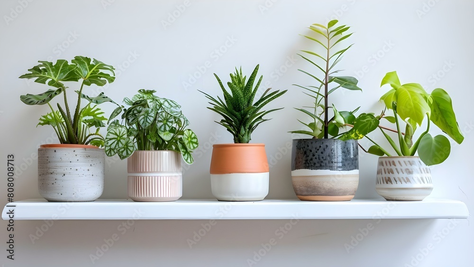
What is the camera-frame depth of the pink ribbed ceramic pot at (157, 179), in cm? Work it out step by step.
Edge pixels: (127, 176), (182, 176)
Real size across the line of sight ≈ 13.1 cm
Size in pixels = 182 − 127 = 55 px
Focal length ≈ 360 px
Distance = focal length × real size ÷ size in pixels = 360 × 13.1 ÷ 55 = 85.7 cm
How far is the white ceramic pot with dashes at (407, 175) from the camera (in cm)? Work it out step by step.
Edge pixels: (375, 179), (431, 179)
Real size across the line of sight ≈ 14.0 cm
Size in pixels = 431 − 375 = 56 px
Distance = focal length × real size ÷ size in pixels = 360 × 14.0 ÷ 56 = 90.0 cm
